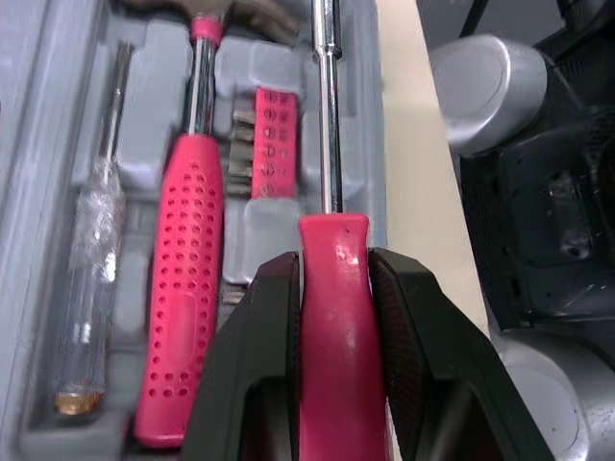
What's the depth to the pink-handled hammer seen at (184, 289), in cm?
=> 12.2 centimetres
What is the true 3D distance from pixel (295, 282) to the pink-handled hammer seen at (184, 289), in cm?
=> 5.7 centimetres
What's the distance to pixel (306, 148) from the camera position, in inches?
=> 5.6 inches
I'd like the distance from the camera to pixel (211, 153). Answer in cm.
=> 13.6 centimetres
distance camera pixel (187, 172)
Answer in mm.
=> 131 millimetres
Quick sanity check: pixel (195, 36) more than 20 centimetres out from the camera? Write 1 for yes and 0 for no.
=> 0
